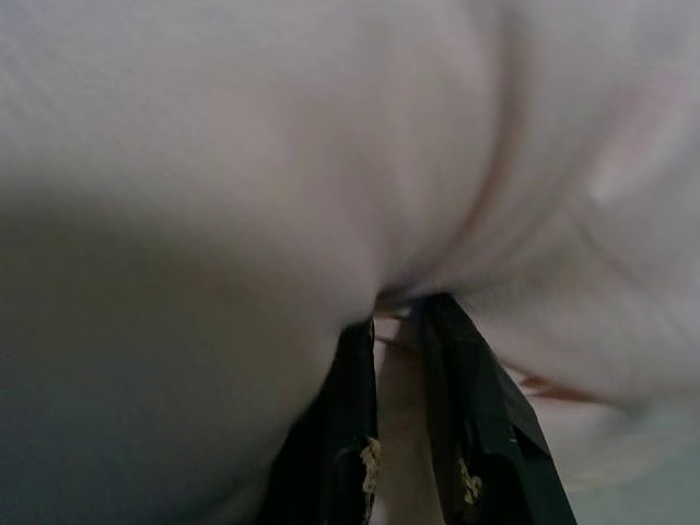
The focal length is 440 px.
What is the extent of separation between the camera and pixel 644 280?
3.59 inches

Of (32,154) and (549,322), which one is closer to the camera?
(32,154)

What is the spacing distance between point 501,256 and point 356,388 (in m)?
0.039

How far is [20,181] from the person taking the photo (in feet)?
0.215

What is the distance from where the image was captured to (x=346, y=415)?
64 millimetres

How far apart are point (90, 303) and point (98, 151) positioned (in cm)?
2.3

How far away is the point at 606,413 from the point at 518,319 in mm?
37

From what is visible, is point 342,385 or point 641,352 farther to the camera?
point 641,352

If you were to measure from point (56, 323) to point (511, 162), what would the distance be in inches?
2.88

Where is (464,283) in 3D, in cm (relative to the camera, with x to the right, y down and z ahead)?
(2.3, 0.5, 9.0)

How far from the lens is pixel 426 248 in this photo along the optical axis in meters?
0.077

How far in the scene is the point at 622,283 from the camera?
0.091 meters

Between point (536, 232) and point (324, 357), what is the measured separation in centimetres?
4.6

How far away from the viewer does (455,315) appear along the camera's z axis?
81mm

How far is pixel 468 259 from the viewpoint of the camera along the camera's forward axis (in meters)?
0.085

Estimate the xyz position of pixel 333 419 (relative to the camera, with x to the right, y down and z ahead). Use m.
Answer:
(-0.002, 0.023, 0.063)

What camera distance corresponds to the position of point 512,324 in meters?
0.095

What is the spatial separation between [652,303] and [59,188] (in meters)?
0.113

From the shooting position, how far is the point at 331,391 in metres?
0.066

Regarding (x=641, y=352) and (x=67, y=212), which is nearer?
(x=67, y=212)

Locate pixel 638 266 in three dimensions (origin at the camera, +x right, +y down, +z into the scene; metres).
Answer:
(0.058, 0.002, 0.089)
